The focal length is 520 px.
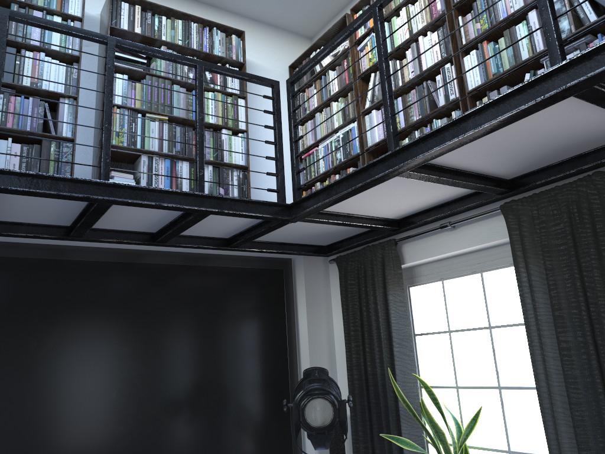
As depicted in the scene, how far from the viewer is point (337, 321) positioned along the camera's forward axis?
165 inches

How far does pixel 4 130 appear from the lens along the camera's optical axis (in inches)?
119

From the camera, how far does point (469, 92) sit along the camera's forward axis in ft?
9.60

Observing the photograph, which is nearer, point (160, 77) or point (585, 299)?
point (585, 299)

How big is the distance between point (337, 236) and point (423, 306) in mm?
818

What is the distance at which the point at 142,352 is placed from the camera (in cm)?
347

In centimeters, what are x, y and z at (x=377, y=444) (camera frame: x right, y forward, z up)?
(50, 348, -158)

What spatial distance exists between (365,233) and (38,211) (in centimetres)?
219

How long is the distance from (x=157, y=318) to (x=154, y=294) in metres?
0.17

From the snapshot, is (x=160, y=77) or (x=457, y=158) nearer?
(x=457, y=158)

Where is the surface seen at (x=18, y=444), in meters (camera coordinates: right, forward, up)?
(-1.61, 2.97, -1.35)

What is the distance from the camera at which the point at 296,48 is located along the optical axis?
4.82 metres

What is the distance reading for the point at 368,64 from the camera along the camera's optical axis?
12.3ft

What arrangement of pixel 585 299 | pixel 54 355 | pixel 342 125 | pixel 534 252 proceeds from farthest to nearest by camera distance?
pixel 342 125
pixel 54 355
pixel 534 252
pixel 585 299

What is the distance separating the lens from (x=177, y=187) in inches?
139

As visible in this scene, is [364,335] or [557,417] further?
[364,335]

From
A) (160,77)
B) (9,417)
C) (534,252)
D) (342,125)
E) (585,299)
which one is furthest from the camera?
(342,125)

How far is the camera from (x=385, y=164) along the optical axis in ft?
8.16

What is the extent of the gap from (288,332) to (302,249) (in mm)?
656

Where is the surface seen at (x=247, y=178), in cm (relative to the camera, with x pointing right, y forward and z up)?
(-40, 382, 20)

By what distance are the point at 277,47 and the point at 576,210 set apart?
119 inches

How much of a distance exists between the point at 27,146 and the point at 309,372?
2150mm

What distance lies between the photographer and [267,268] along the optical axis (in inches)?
164
